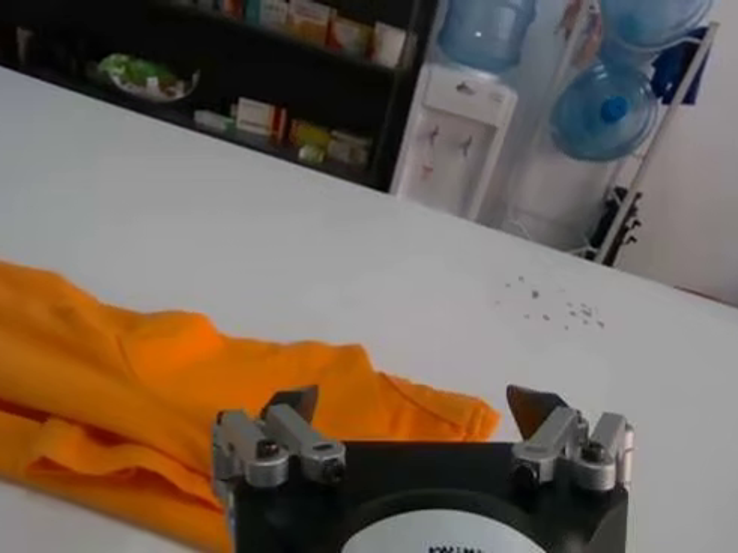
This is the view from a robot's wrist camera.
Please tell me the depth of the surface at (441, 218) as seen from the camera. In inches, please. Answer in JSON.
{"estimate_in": 25.0}
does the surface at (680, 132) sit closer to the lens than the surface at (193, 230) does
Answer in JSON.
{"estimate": false}
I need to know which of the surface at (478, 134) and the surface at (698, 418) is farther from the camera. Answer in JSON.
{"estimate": "surface at (478, 134)"}
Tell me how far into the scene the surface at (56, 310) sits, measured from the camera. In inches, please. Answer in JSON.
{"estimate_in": 12.1}
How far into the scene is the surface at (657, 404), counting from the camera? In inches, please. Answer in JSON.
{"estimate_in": 15.6}
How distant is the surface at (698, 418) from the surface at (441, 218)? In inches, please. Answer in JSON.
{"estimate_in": 14.0}
